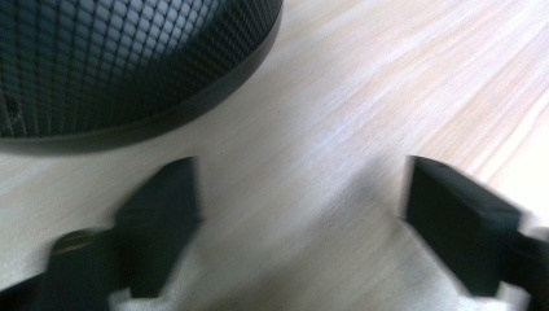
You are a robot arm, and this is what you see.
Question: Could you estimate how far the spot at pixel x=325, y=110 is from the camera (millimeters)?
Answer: 137 mm

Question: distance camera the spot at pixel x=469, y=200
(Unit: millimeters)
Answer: 67 mm

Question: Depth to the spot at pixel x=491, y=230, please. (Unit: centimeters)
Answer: 6.2 cm

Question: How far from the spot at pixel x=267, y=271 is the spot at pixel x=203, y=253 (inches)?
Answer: 1.0 in

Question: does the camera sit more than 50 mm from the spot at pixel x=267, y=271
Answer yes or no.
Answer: Yes

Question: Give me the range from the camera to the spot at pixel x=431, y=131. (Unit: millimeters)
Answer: 136 mm

